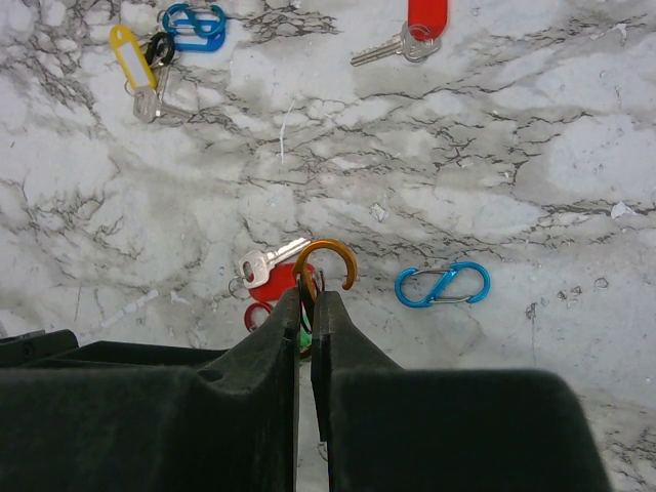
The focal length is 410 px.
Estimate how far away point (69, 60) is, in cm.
32.9
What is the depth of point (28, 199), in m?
0.344
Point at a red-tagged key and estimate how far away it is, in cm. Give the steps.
Pixel: (424, 17)
Edge pixels: (408, 19), (447, 19)
Size in the image = 447 - 408 = 39 px
Physical size ~ 2.2 cm
Distance = focal length * physical size / size in the image = 410 * 2.2 / 39 = 23.1 cm
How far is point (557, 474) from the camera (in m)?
0.029
